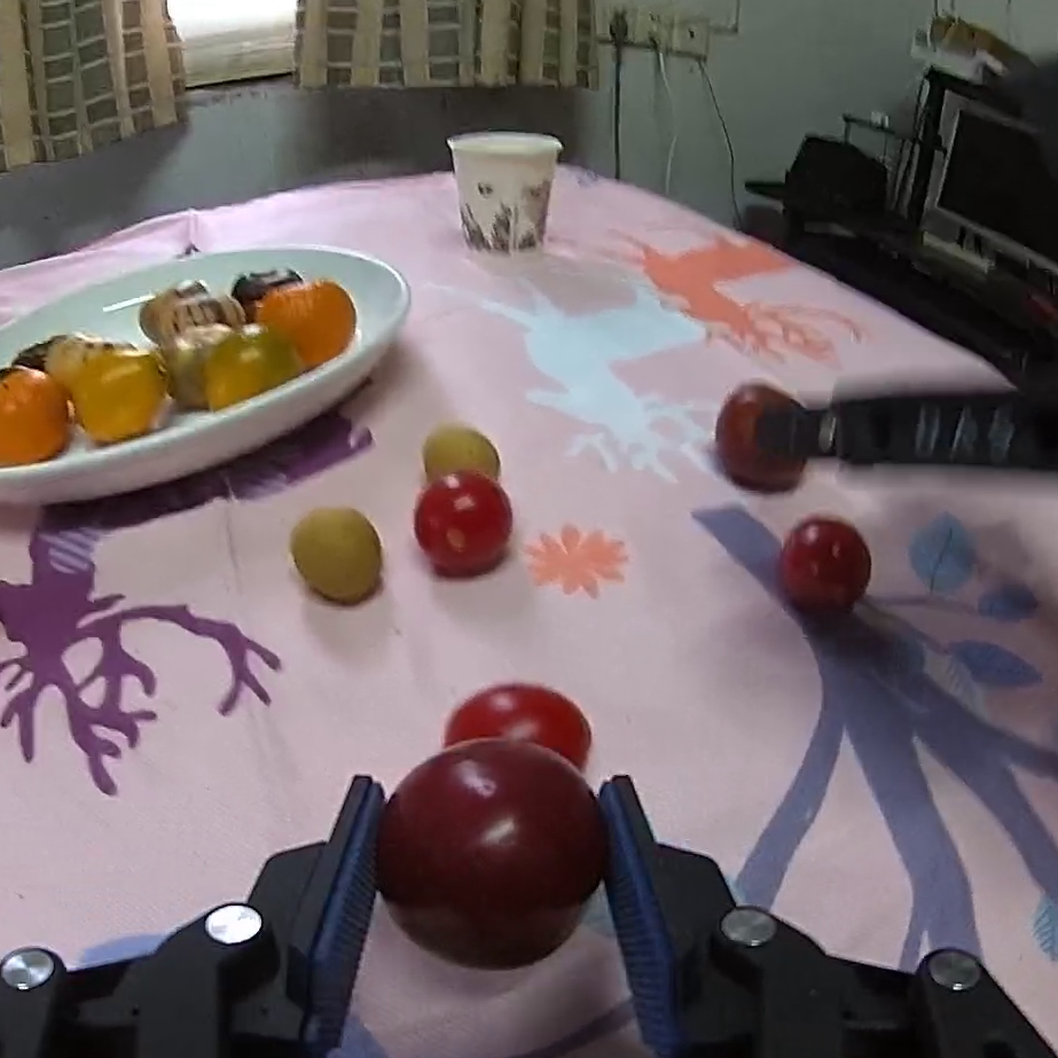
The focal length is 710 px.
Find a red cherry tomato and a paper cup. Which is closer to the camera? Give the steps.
Red cherry tomato: pixel (465, 518), depth ≈ 20.5 cm
Paper cup: pixel (503, 172), depth ≈ 37.3 cm
Comparison: 20.5 < 37.3
Closer: red cherry tomato
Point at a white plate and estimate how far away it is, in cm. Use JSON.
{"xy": [198, 441], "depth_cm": 21.8}
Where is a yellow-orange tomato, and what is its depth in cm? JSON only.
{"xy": [20, 410], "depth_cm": 23.3}
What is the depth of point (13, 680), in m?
0.179
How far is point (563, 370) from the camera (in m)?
0.315
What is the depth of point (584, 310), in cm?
36.6
